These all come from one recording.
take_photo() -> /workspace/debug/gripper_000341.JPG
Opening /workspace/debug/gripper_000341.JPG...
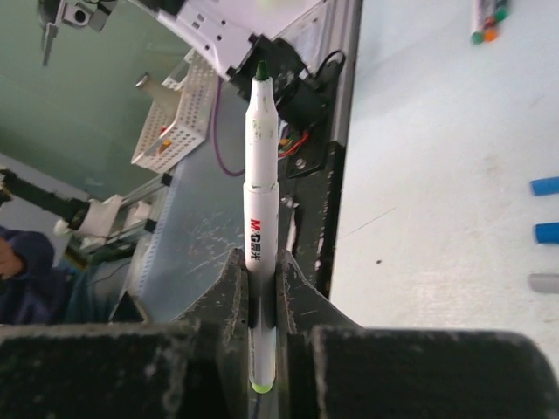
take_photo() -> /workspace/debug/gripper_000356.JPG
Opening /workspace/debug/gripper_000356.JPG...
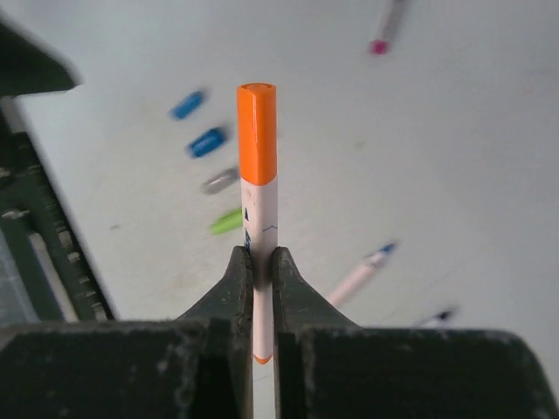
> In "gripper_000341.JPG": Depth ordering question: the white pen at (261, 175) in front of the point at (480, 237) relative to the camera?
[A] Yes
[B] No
A
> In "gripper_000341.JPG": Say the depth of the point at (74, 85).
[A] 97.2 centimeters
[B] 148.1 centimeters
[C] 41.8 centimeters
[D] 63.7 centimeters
B
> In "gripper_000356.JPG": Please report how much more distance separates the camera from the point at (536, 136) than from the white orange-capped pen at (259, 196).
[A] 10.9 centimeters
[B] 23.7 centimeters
A
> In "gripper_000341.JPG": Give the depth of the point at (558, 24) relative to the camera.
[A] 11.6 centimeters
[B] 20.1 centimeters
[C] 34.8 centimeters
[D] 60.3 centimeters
C
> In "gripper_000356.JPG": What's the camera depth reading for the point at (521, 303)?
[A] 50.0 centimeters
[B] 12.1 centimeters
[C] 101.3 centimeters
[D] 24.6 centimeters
D
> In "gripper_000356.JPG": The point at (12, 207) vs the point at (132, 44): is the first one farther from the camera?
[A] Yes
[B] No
A
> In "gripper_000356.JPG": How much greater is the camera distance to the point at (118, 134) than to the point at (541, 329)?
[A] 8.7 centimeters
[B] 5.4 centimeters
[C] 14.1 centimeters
C
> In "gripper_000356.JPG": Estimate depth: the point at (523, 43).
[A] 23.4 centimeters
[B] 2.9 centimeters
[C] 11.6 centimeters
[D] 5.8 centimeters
A
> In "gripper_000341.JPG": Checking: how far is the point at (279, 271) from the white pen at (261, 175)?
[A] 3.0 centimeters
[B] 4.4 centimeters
A
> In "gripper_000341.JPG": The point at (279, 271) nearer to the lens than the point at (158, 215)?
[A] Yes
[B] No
A
